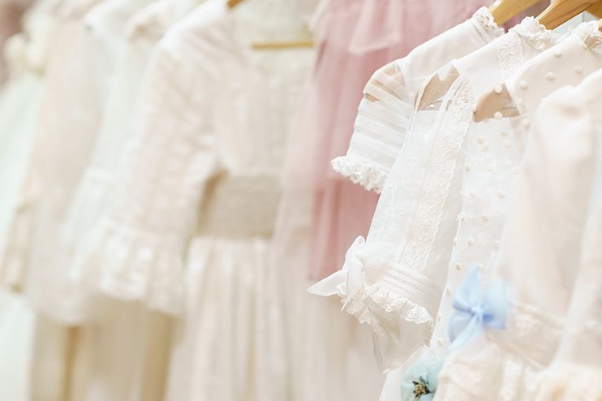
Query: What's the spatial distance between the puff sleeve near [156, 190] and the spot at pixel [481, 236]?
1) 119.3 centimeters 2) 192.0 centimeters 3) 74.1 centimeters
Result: 3
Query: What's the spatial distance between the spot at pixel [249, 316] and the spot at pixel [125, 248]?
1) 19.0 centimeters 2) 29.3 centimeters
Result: 1
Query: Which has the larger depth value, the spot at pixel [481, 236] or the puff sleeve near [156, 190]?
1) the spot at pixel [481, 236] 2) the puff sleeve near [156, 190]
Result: 2
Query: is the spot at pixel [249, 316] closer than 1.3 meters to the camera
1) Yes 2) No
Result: 2
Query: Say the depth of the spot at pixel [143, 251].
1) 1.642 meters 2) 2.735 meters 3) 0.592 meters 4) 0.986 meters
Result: 2
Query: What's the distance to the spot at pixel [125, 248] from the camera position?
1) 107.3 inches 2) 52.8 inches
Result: 1
